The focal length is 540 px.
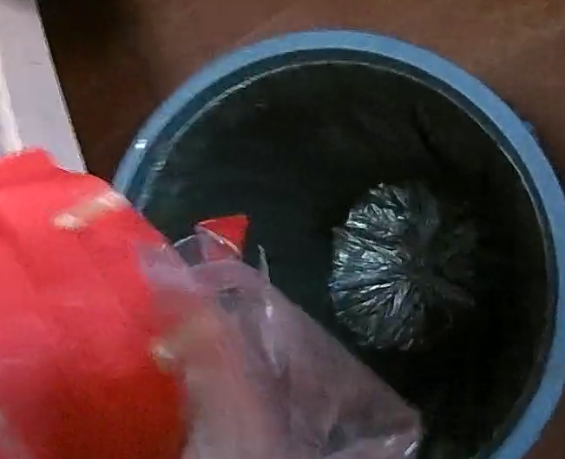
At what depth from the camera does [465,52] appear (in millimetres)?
528

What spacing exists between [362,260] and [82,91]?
1.631 feet

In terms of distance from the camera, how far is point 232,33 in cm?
63.8

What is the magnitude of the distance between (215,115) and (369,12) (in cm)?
33.9

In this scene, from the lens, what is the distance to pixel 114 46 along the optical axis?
0.717 m

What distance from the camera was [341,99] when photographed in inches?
13.17

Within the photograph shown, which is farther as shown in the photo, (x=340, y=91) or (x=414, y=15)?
(x=414, y=15)

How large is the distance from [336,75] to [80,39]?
60.0 centimetres

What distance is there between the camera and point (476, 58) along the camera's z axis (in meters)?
0.524

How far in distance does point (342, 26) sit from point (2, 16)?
1.244 feet

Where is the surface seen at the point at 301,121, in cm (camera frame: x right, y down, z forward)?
(1.3, -7.5, 36.4)

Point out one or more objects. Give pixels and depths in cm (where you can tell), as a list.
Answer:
- bin (561,292): 21.9 cm
- crumpled dark bag (410,266)
- clear plastic bag (297,396)

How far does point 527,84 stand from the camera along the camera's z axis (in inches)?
19.74

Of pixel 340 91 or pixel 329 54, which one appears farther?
pixel 340 91

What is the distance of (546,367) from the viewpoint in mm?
222

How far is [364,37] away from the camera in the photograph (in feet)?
0.849

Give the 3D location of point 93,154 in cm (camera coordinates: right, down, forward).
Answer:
(-26.6, -11.2, 72.2)
